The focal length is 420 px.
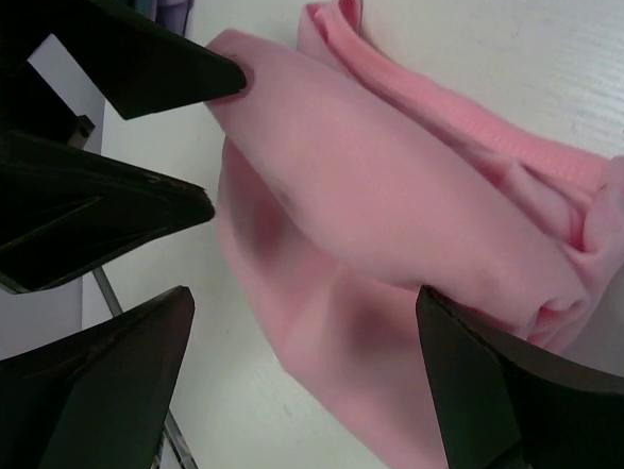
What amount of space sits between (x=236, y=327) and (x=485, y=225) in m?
0.297

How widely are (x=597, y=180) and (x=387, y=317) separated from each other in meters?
0.104

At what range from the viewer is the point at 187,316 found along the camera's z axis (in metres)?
0.145

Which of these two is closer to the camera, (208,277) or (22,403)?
(22,403)

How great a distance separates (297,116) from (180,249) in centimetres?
32.4

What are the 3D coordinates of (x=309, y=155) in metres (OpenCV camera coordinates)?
(-0.001, -0.034, 0.180)

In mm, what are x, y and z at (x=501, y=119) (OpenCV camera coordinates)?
(85, -52, 187)

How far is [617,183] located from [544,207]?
25 millimetres

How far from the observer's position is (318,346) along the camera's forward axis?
223mm

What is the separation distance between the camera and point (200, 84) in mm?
218

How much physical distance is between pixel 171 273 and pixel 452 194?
1.381 ft

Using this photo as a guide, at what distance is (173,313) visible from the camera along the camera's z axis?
0.129m

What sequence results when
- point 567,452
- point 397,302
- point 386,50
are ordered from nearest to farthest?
point 567,452
point 397,302
point 386,50

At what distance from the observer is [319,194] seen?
0.175 meters

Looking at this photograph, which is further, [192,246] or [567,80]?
[192,246]

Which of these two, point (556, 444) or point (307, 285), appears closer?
point (556, 444)

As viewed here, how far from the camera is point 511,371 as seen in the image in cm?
7.6

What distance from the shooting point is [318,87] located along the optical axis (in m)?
0.187

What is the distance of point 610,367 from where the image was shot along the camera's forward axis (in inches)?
6.25

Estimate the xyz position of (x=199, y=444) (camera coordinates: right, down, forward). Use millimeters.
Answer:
(-130, 242, 473)

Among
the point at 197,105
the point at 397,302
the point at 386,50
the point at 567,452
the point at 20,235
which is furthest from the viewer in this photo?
the point at 197,105

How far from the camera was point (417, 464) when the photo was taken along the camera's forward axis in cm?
19.3
